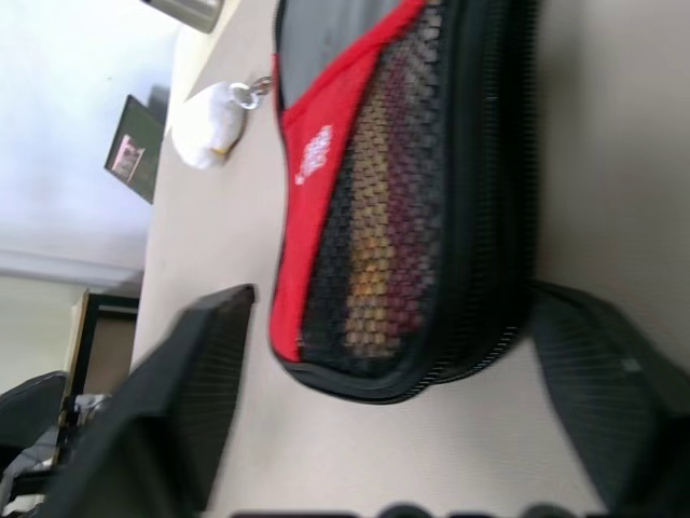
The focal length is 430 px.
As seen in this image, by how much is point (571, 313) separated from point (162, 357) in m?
0.073

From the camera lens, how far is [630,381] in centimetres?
6.5

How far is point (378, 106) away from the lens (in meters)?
0.134

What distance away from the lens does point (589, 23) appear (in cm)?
11.0

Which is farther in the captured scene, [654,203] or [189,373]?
[654,203]

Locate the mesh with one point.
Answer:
(377, 248)

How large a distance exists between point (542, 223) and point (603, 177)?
17 millimetres

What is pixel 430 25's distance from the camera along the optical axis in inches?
4.56

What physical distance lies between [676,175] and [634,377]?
0.054 metres

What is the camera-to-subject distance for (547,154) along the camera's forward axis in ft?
0.372

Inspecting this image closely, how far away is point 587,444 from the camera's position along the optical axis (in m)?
0.077

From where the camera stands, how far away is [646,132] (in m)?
0.098

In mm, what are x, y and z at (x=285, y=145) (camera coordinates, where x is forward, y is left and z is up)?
(208, 27, 56)

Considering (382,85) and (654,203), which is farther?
(382,85)

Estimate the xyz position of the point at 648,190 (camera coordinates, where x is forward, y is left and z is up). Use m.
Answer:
(0.095, -0.070, 0.015)

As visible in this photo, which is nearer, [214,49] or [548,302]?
[548,302]

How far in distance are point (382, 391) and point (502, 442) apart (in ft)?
0.106

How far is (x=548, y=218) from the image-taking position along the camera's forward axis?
11.0 centimetres
